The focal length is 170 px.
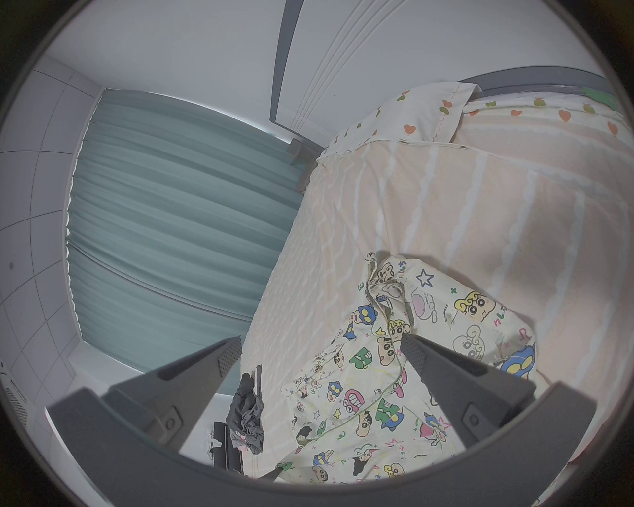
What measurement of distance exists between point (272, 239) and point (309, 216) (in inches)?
31.13

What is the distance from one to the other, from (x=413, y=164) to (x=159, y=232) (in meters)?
1.800

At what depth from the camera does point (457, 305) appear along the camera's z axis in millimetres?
169

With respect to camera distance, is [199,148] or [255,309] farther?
[255,309]

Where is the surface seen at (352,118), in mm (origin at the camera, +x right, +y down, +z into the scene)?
(150, -567, 594)

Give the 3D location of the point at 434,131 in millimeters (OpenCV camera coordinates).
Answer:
(235, -244, 252)

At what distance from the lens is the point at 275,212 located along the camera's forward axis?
1.474m

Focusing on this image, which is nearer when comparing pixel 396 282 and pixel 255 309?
pixel 396 282

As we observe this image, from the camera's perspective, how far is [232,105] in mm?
883

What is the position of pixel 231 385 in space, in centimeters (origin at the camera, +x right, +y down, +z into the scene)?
(-123.3, 191.8, 194.0)

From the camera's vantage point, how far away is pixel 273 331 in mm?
821

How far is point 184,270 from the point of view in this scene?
1334 mm

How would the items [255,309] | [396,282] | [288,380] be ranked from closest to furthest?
[396,282] → [288,380] → [255,309]

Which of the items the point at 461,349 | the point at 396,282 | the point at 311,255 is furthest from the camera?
the point at 311,255

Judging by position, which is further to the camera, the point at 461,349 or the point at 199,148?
the point at 199,148

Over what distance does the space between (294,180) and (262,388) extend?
60.59 inches

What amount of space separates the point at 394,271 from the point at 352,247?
0.196 meters

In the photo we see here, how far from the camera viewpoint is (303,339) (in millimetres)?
518

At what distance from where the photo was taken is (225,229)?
53.90 inches

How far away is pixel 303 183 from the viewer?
4.360 feet

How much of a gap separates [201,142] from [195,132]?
0.107 meters

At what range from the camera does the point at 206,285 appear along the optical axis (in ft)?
4.734

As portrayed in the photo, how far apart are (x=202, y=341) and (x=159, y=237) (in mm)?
1232
